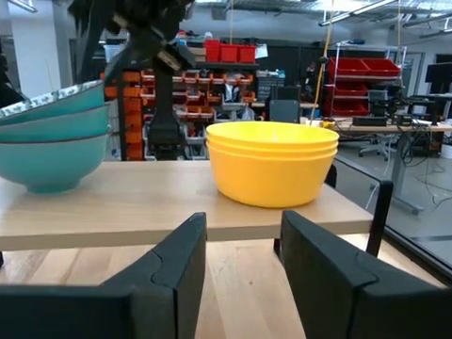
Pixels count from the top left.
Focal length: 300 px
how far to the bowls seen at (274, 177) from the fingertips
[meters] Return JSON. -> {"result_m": 0.144}
